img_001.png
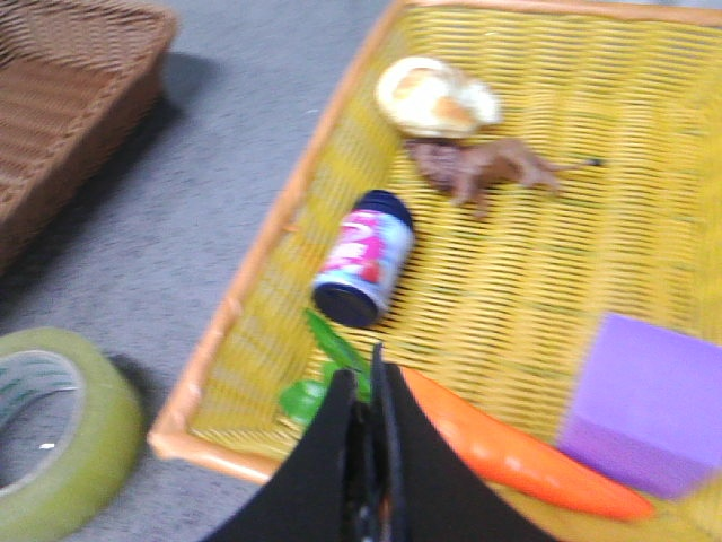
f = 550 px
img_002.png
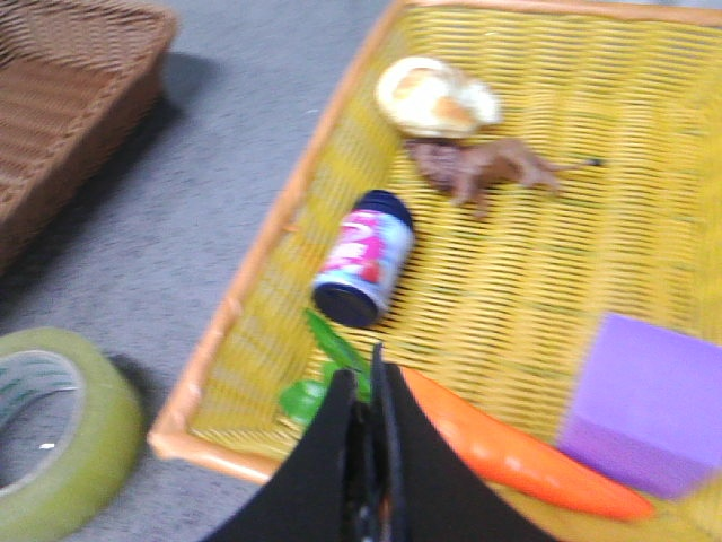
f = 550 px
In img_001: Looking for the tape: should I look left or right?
left

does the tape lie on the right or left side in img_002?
left

